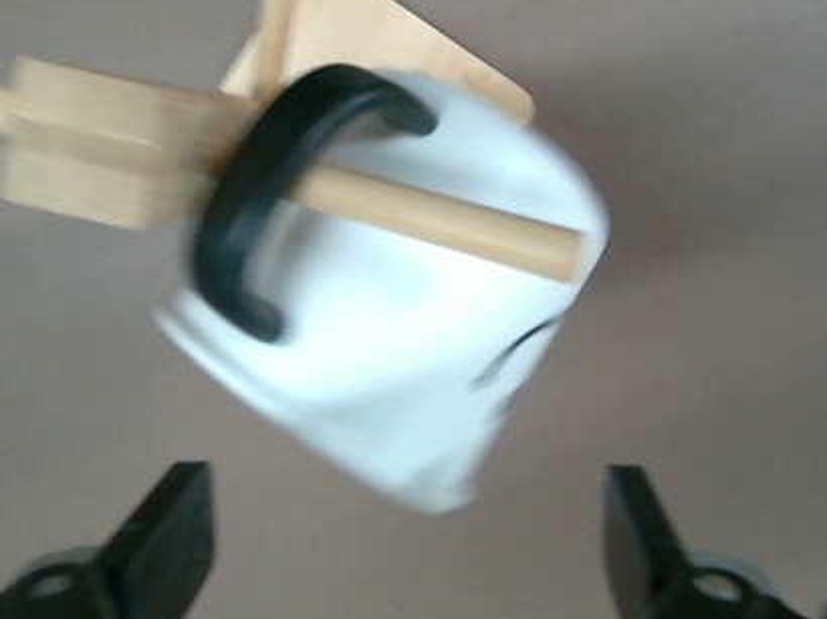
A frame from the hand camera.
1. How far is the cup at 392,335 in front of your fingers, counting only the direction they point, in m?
Around 0.02 metres.
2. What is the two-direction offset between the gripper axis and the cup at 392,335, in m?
0.01 metres left, 0.03 metres up.
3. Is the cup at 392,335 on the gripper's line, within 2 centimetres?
No.
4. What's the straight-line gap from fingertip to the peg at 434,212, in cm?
Around 7 centimetres.
